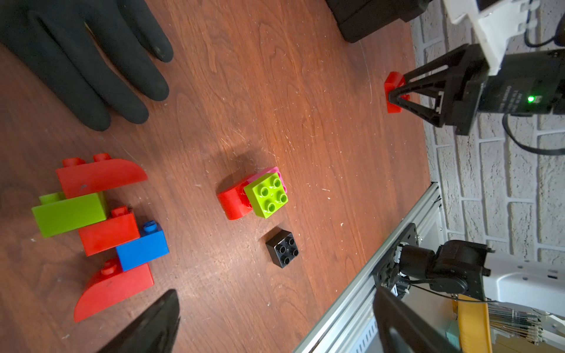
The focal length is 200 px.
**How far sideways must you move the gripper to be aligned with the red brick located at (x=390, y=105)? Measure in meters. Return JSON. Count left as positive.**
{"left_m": -0.194}

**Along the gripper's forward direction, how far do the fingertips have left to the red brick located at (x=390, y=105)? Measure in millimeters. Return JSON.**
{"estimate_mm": 297}

